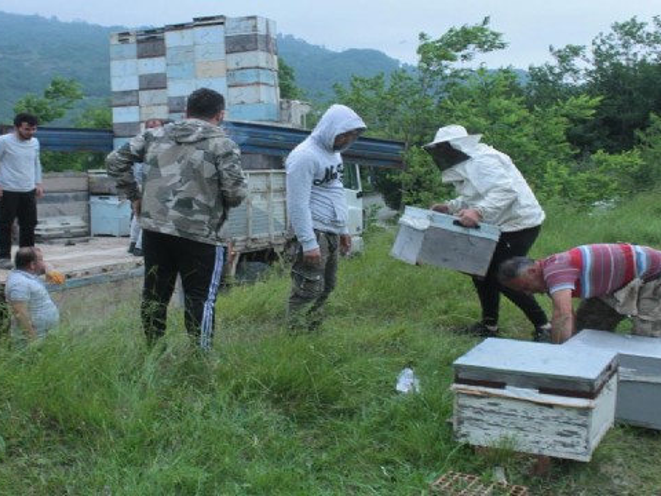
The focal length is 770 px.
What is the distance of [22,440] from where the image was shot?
11.3 ft

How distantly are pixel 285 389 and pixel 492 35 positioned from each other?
11179 mm

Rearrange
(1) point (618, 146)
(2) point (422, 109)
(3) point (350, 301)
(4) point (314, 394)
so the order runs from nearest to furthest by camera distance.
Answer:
1. (4) point (314, 394)
2. (3) point (350, 301)
3. (2) point (422, 109)
4. (1) point (618, 146)

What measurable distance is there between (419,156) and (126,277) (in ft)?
22.6

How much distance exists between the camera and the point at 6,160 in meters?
7.83

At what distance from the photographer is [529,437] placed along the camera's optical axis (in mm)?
3558

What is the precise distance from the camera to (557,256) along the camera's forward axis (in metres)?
4.53

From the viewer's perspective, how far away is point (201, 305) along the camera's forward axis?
4519 mm

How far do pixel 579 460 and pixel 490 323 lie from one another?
8.03 ft

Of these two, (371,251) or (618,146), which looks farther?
(618,146)

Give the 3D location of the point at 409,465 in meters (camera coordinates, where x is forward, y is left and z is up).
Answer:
(3.64, -0.37, -1.02)

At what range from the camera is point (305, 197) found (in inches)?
204

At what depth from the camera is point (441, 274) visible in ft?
26.6

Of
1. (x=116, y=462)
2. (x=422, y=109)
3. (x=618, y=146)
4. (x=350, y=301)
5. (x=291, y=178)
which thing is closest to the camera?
(x=116, y=462)

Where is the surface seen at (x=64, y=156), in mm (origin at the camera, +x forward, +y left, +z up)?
(20673, 7324, 2520)

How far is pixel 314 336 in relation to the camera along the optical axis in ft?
15.9

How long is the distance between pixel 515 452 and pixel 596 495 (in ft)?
1.28

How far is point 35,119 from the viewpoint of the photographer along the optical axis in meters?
7.92

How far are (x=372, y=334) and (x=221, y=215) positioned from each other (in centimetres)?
160

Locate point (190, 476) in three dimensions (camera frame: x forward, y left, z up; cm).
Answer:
(320, 59, -96)

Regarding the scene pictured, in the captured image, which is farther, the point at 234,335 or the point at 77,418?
the point at 234,335

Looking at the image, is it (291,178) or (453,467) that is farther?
(291,178)

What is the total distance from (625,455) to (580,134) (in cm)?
2818
